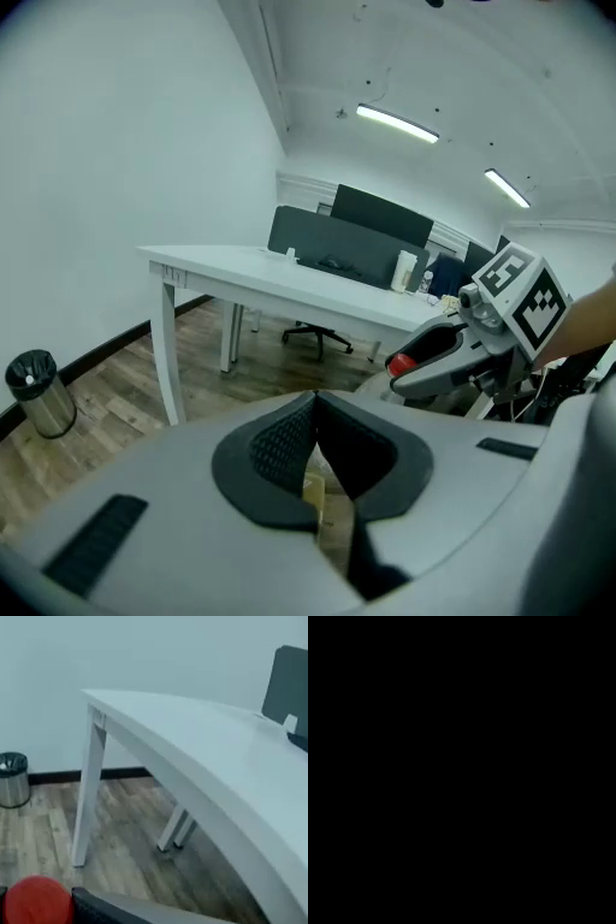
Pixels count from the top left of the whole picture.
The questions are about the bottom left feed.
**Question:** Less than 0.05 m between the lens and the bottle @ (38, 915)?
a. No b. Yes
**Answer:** a. No

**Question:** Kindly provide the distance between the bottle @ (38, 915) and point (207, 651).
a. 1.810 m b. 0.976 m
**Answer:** a. 1.810 m

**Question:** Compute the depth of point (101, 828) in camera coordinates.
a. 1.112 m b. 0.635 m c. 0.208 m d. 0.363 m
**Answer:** a. 1.112 m

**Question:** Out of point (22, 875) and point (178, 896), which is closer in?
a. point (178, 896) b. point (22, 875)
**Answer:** b. point (22, 875)

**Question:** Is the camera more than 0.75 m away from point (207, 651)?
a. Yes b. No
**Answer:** a. Yes

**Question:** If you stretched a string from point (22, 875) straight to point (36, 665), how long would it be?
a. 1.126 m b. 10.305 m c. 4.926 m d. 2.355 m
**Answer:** a. 1.126 m

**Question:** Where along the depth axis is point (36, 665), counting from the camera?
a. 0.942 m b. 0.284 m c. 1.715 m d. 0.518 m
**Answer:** a. 0.942 m

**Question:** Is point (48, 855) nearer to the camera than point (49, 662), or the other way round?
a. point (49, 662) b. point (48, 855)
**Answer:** b. point (48, 855)

